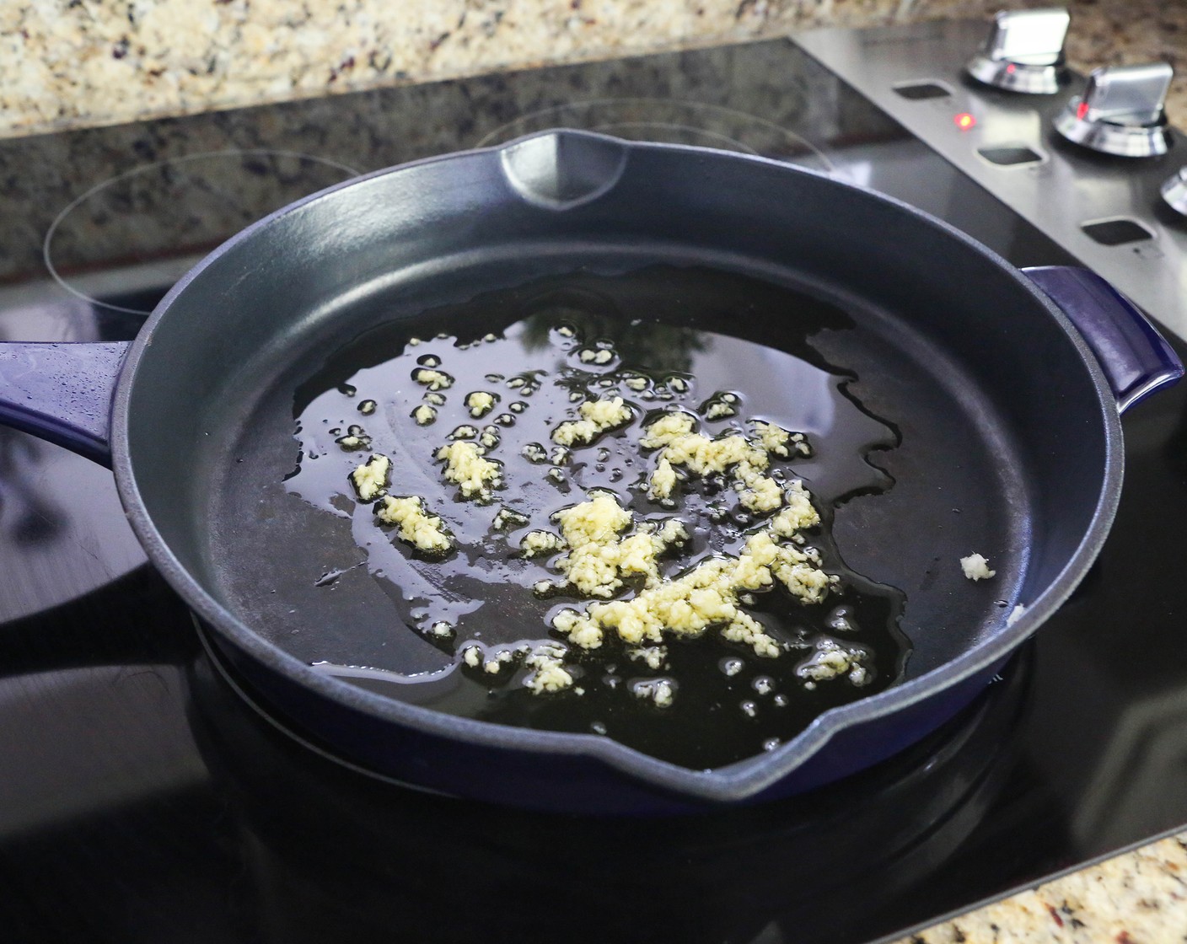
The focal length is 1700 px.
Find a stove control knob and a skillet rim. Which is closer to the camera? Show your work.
Stove control knob: at (1120, 112), depth ~ 71.8 cm
Skillet rim: at (610, 749), depth ~ 41.7 cm
Comparison: 41.7 < 71.8
Answer: skillet rim
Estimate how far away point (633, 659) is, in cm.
50.4
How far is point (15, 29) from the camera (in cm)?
69.1
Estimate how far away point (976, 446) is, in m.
0.58
